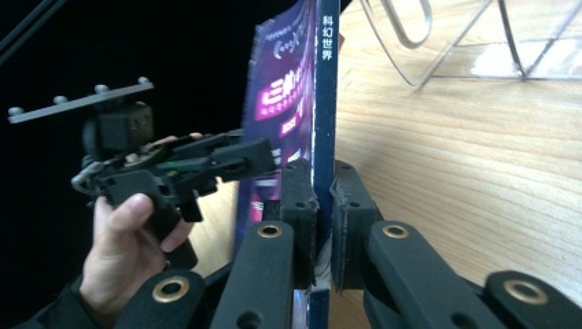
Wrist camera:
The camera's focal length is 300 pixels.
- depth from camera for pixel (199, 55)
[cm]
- 118.0 cm or so.
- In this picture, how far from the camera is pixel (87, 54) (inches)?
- That's 38.5 in.
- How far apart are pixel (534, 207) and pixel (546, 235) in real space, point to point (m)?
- My estimate is 0.017 m.
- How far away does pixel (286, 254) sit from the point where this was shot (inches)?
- 2.5 in from the camera.
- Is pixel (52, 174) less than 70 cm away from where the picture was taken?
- No.
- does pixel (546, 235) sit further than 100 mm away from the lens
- Yes.
